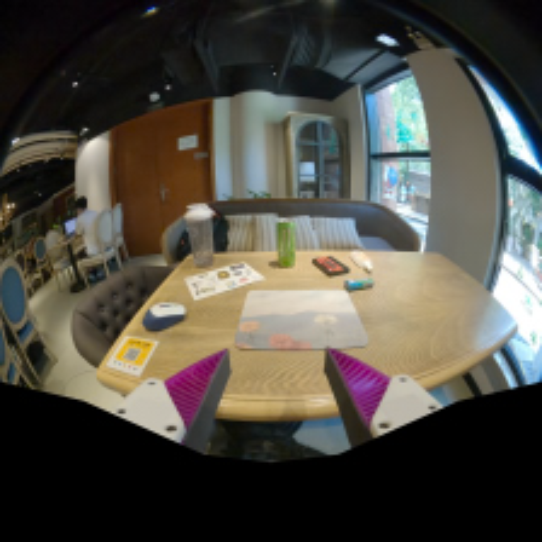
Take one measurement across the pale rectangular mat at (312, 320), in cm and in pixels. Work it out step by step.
Physical size: about 25.8 cm
Opposite edges: (240, 320), (359, 320)
Size in the image = 359 - 240 = 119 px
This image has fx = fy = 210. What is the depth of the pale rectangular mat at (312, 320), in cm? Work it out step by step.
Distance from the camera = focal length * physical size / size in the image = 210 * 25.8 / 119 = 45.5 cm
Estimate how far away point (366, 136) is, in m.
2.03
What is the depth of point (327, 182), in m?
2.72
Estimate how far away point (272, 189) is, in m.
2.94
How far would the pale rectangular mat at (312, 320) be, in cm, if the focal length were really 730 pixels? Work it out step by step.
Distance from the camera = focal length * physical size / size in the image = 730 * 25.8 / 119 = 158.3 cm
